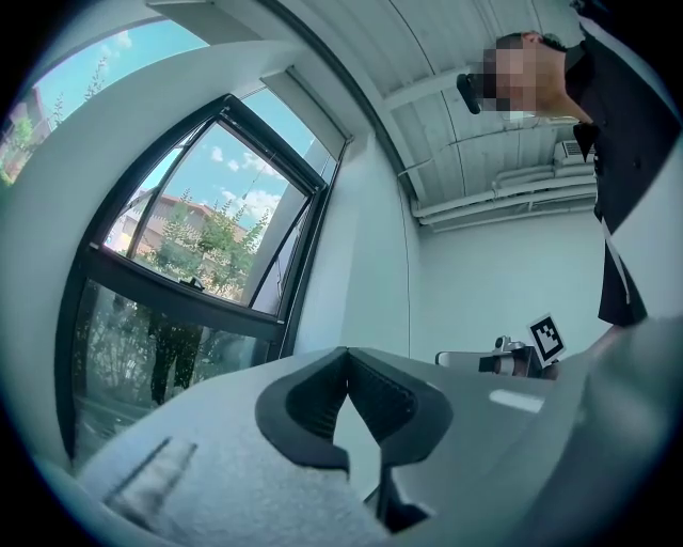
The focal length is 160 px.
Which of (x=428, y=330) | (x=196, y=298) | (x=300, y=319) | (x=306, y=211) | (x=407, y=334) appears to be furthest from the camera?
(x=428, y=330)

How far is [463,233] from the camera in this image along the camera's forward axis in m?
1.676

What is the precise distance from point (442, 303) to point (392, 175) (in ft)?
4.628

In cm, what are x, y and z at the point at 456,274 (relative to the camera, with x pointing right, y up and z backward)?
(130.8, -3.5, -159.0)

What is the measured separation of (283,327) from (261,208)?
0.484 meters

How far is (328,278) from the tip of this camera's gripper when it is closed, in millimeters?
517

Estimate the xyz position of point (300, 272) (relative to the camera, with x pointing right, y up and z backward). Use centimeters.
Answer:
(-17.2, -0.9, -68.5)

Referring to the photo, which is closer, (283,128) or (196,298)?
(196,298)

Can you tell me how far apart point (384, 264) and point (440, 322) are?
122.8cm

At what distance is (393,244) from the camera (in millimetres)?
979

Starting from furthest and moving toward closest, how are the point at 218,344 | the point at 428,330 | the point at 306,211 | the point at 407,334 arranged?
the point at 428,330, the point at 407,334, the point at 306,211, the point at 218,344

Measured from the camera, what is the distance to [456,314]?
144.9cm

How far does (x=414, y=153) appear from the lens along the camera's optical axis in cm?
130.7

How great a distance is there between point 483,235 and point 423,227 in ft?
2.576

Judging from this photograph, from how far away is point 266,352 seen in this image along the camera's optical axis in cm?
59.8

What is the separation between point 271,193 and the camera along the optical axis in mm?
633

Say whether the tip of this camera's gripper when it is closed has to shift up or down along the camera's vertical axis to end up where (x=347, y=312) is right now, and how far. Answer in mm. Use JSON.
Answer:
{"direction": "down", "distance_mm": 84}

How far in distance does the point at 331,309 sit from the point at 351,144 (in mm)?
1220

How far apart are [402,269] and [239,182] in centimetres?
105.5

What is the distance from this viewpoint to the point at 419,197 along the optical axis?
1613 mm

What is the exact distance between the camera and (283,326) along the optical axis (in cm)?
60.6

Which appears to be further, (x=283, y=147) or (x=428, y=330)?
(x=428, y=330)

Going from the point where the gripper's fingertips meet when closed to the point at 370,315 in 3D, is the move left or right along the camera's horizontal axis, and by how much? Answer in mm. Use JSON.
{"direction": "right", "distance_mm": 118}

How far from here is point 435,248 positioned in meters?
1.829

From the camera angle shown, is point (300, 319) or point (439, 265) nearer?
point (300, 319)

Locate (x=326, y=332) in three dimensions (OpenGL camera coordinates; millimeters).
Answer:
(-48, -209, -523)

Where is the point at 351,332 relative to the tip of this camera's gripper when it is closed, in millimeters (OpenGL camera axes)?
(31, -157, -417)
